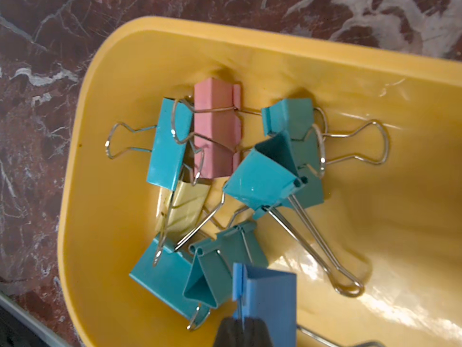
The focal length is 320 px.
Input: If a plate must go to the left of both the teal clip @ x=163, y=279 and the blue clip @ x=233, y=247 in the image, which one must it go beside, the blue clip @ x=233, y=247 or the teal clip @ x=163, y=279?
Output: The teal clip.
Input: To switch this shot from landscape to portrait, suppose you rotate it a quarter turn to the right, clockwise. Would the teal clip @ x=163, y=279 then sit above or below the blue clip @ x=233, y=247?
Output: Above.
